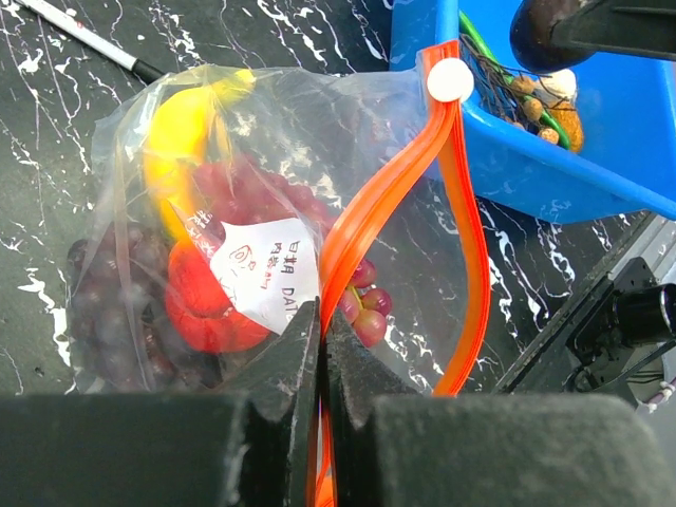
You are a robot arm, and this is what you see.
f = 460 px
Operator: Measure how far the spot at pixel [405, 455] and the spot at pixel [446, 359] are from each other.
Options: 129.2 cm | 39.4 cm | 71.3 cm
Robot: 39.4 cm
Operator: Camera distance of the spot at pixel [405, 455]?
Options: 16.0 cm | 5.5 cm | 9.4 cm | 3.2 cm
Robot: 3.2 cm
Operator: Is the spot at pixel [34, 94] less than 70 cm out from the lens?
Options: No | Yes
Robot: Yes
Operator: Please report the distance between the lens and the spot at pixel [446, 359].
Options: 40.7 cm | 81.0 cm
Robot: 40.7 cm
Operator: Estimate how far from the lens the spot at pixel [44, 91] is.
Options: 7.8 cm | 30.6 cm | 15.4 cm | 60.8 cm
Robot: 30.6 cm
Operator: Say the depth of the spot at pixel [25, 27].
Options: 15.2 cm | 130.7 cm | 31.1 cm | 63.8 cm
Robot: 31.1 cm
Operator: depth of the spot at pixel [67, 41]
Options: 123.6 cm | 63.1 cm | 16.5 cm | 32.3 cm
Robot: 32.3 cm
